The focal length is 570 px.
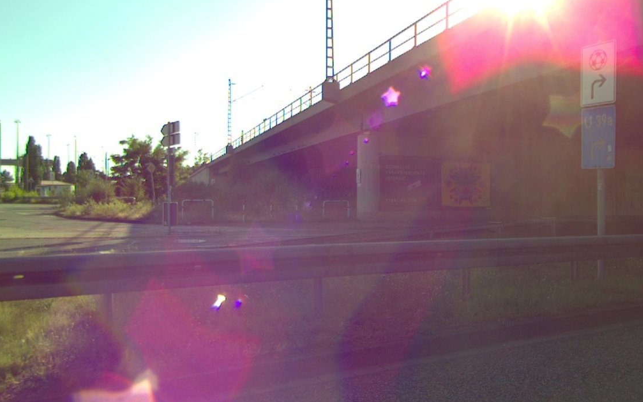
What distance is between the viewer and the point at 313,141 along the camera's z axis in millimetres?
43106

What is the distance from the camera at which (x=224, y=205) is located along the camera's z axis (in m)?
32.8

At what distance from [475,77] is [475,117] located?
8.97 metres

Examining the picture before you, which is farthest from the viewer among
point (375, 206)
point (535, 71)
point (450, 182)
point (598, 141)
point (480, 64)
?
point (598, 141)

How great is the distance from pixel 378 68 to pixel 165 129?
10031 millimetres

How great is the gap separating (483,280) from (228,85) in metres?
66.4

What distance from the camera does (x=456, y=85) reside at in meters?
22.2

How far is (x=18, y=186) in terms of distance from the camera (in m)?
76.9

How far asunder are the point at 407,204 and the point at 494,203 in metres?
6.32

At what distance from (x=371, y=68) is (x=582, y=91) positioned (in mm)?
16945

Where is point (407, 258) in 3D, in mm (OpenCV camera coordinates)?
(887, 567, 5846)

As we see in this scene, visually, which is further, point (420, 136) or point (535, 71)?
point (420, 136)

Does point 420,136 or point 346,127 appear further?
point 346,127

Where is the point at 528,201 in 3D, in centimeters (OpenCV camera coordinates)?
(1289, 0, 3531)

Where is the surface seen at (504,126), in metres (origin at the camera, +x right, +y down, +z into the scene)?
(10.54, -4.14, 32.50)

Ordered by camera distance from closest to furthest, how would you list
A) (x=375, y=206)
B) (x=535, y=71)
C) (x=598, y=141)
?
(x=535, y=71)
(x=375, y=206)
(x=598, y=141)

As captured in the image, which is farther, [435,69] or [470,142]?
[470,142]

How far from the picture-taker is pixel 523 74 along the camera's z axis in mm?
17772

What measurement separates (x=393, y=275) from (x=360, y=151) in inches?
902

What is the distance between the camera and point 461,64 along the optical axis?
21898 mm

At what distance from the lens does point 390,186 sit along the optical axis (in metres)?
31.0

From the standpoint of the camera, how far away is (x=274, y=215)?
1132 inches

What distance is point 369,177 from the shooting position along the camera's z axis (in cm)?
3047
